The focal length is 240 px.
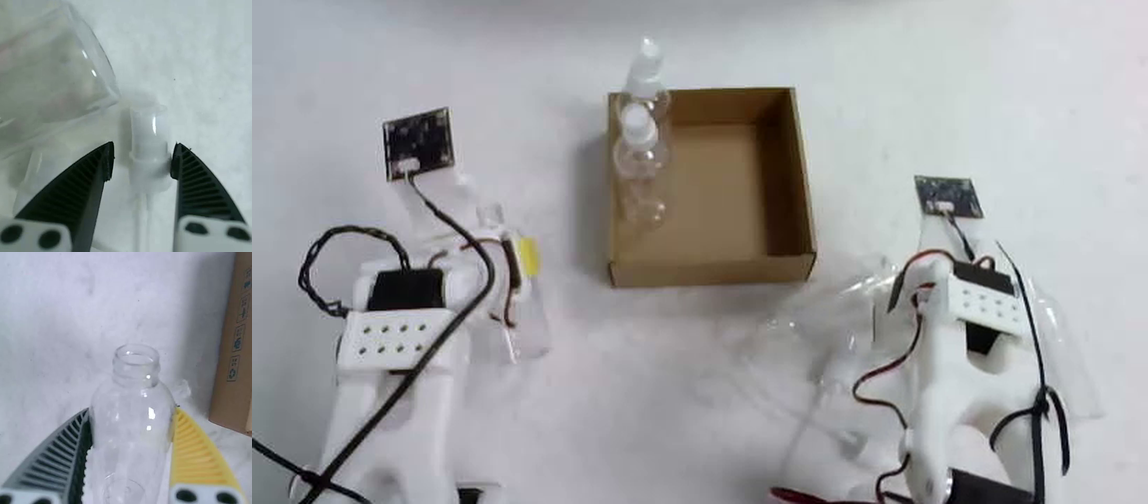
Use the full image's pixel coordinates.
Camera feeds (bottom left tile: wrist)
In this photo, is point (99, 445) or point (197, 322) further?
point (197, 322)

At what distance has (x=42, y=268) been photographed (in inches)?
7.58

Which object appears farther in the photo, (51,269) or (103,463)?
(51,269)

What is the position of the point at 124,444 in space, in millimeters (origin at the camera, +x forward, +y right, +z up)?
(115, -1, -32)

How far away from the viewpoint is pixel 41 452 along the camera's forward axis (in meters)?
0.094

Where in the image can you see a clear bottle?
(132, 409)

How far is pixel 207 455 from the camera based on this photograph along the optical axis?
0.096 m

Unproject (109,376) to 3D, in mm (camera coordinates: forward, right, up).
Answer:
(190, -14, 1)

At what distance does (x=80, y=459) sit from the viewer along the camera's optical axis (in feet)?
0.323

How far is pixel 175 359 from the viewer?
195 millimetres

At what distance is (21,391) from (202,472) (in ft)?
0.484

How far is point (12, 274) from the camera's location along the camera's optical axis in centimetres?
19.0

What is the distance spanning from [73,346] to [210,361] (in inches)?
4.43

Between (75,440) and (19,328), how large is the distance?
0.403ft

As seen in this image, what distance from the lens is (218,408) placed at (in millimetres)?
180

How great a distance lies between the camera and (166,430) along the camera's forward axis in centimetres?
11.6

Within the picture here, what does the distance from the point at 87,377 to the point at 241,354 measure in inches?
4.44
